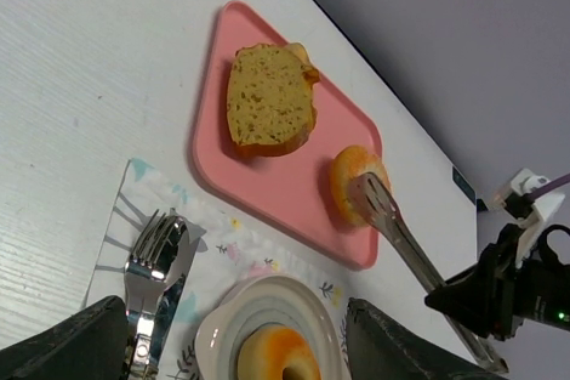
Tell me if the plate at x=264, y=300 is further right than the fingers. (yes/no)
yes
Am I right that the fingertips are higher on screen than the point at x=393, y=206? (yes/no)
no
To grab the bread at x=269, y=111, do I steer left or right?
right
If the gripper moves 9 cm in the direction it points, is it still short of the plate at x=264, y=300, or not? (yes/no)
yes
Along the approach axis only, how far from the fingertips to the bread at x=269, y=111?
313 mm
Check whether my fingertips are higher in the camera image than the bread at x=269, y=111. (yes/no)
no
